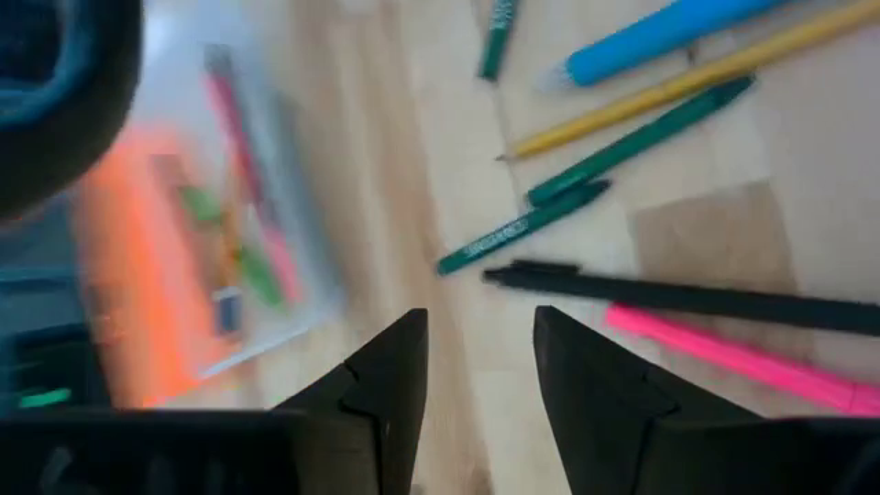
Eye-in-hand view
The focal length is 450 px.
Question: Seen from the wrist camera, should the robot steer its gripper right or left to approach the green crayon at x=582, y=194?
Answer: Right.

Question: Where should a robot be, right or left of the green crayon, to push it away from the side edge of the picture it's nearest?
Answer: Right.

